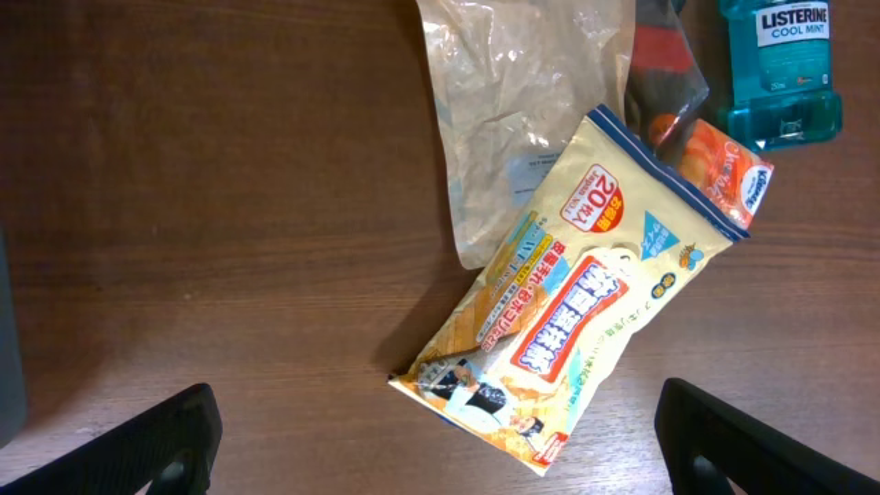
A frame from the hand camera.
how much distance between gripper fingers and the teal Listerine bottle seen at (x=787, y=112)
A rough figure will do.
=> 14 in away.
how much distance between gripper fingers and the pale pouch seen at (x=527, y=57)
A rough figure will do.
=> 10 in away.
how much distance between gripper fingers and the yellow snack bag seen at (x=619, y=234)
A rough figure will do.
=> 8 in away.
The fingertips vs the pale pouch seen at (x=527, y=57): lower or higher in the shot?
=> The fingertips are lower in the shot.
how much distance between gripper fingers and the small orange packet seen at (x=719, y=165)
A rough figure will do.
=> 12 in away.
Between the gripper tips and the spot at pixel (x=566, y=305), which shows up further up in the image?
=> In the image, the spot at pixel (x=566, y=305) appears further up.
